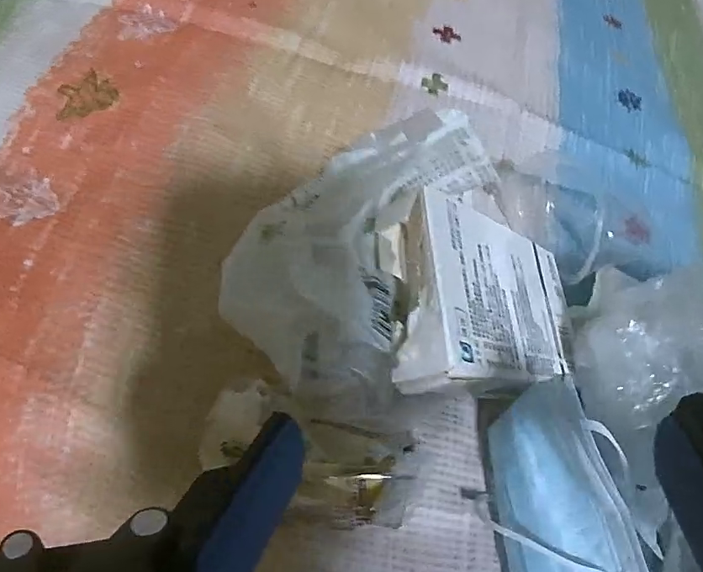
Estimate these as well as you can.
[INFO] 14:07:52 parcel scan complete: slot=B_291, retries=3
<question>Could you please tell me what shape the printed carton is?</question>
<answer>A rectangular box</answer>
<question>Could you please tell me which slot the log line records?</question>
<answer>The log line records slot B_291.</answer>
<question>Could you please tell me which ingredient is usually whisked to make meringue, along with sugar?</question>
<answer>Egg whites</answer>
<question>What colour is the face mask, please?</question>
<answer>The face mask is light blue.</answer>
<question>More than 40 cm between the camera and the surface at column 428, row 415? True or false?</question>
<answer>False.</answer>
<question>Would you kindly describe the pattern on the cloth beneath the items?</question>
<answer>The cloth has broad coloured stripes with small scattered motifs.</answer>
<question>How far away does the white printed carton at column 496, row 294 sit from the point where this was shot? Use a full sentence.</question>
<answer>The distance between the lens and the white printed carton at column 496, row 294 is 18.8 cm.</answer>
